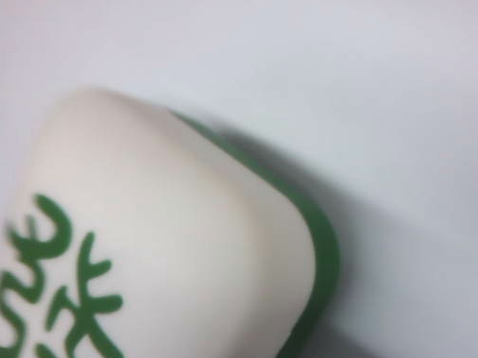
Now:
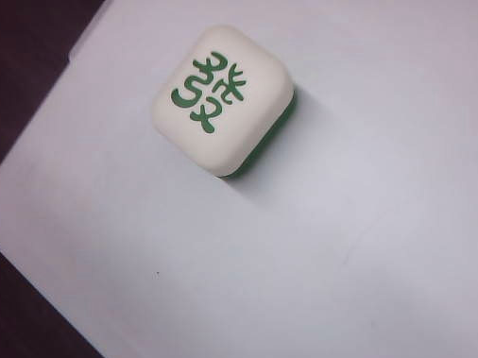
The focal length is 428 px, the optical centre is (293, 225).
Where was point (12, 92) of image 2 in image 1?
hidden
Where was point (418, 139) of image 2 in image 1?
out of view
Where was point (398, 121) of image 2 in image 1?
out of view
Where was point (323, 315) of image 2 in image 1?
out of view
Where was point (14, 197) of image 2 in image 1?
out of view
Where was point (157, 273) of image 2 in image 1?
out of view
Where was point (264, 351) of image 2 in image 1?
out of view
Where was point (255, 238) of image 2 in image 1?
out of view
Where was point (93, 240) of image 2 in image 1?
out of view
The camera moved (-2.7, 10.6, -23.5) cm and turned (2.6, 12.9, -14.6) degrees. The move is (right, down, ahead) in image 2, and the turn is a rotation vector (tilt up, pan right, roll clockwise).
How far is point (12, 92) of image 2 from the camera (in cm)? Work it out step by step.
Same point in image 1: hidden, so can't triangulate
Estimated depth ≈ 126.0 cm
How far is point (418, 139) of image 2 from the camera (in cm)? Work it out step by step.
Same point in image 1: out of view, so can't triangulate
Estimated depth ≈ 34.5 cm
